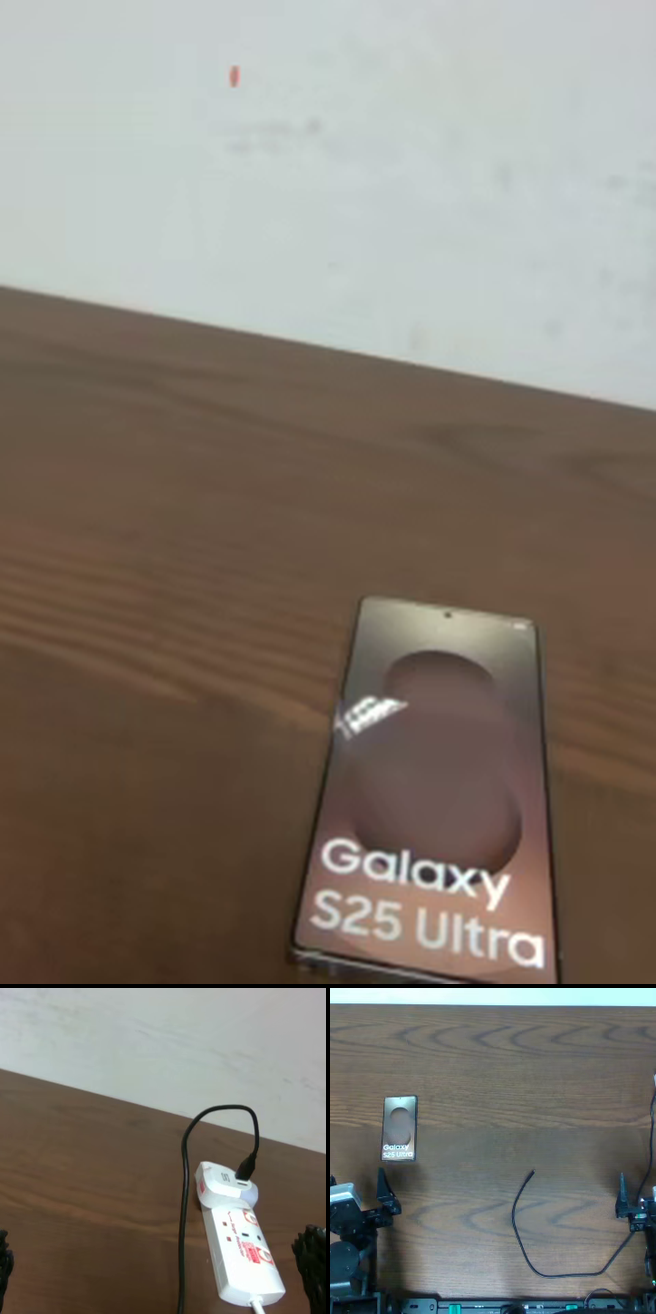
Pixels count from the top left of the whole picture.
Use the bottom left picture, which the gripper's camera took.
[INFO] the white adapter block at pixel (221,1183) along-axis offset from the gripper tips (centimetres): 22.9
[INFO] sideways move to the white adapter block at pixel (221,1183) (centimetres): right by 8.8
